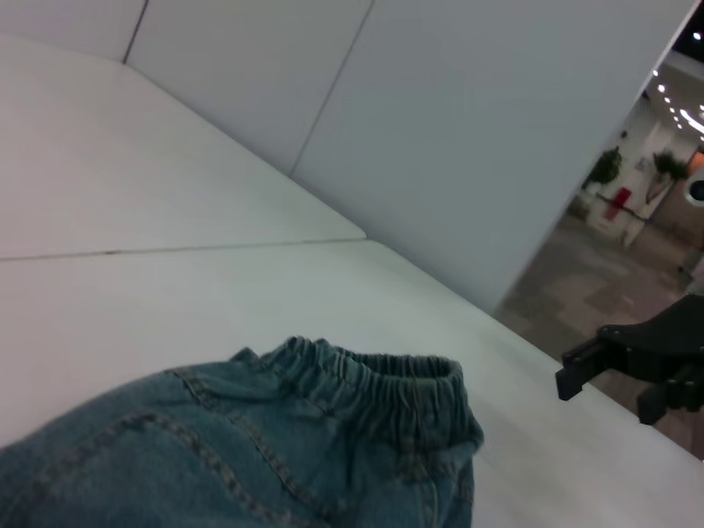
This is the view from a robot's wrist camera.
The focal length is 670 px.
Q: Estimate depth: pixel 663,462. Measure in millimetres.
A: 702 millimetres.
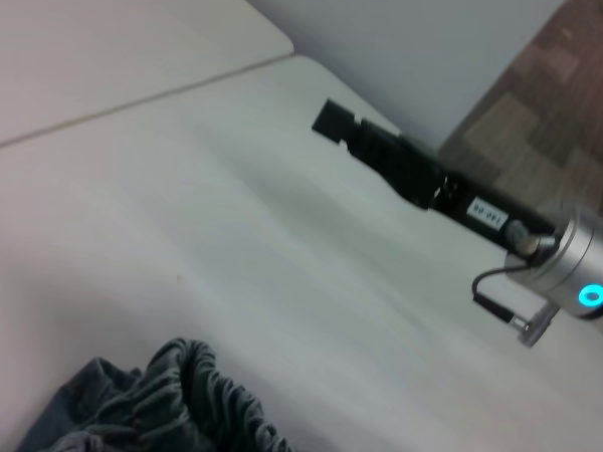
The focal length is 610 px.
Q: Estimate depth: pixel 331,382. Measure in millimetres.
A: 403 millimetres.
